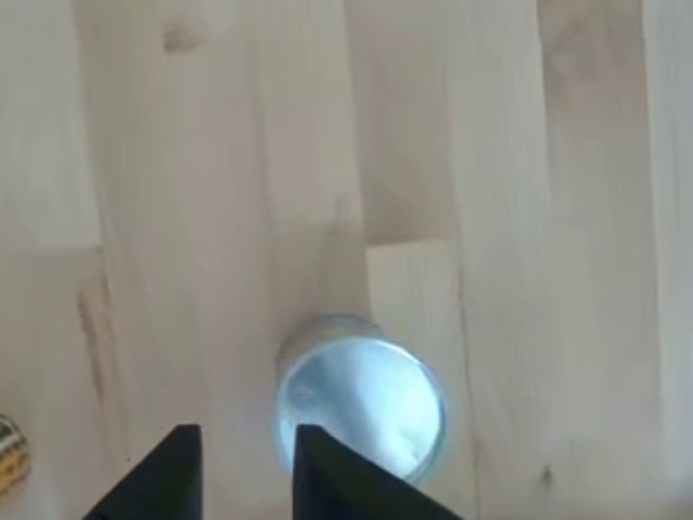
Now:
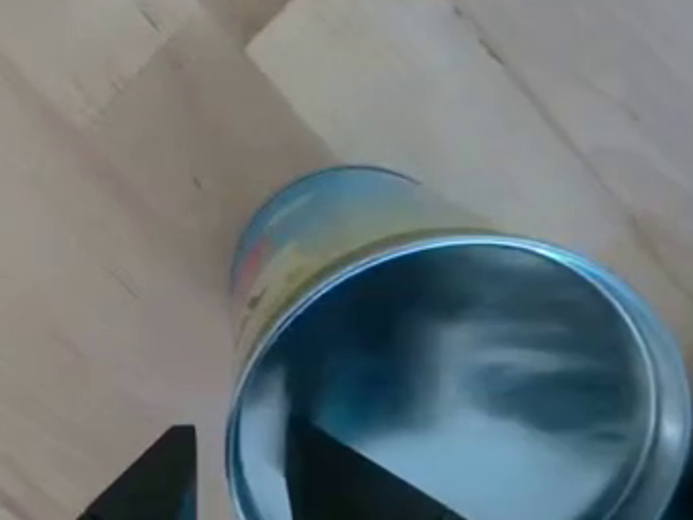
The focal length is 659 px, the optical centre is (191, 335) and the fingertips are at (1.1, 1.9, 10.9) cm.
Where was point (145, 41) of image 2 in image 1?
[327, 213]
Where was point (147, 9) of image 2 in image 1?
[339, 202]
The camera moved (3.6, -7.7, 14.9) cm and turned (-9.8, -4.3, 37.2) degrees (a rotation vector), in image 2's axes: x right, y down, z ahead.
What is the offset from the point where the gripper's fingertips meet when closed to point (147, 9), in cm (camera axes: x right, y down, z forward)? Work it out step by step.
Match in image 1: (339, 202)
Lens distortion: small
With the camera's turn undone = (339, 202) rotated by (9.8, 4.3, -37.2) degrees = (242, -1)
Shift in x = 242 - 147 = 95 px
Pixels from centre = 242 - 191 = 51 px
Depth = (focal length * move right - pixels from centre * move ahead) / shift = (659 * 3.6 - 51 * 14.9) / 95 = (2372.4 - 759.9) / 95 = 1612.5 / 95 = 17.0 cm
Right of the camera = (x - centre x) * depth / focal length = (147 - 191) * 17.0 / 659 = -1.1 cm
Down from the camera = (y - centre y) * depth / focal length = (9 - 335) * 17.0 / 659 = -8.4 cm
From the fingertips = (right, down, depth) - fingertips = (-1.1, -8.4, 17.0) - (1.1, 1.9, 10.9) = (-2.2, -10.3, 6.1) cm
Between the fingers? no
